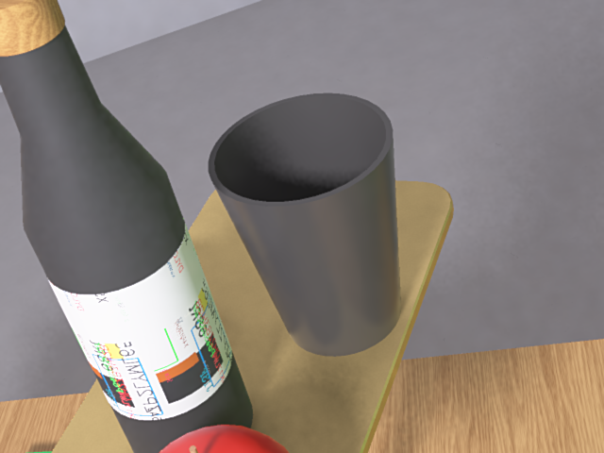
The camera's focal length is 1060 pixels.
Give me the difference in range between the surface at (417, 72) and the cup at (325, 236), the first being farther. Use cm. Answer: 211.2
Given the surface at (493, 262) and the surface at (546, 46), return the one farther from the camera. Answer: surface at (546, 46)
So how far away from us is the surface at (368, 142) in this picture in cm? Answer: 50.2
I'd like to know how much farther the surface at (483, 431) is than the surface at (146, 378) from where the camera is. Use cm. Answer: 39.2
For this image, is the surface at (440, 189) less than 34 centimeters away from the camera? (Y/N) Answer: N
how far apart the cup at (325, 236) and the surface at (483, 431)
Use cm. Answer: 42.8
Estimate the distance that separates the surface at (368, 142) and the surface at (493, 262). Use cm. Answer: 153.7
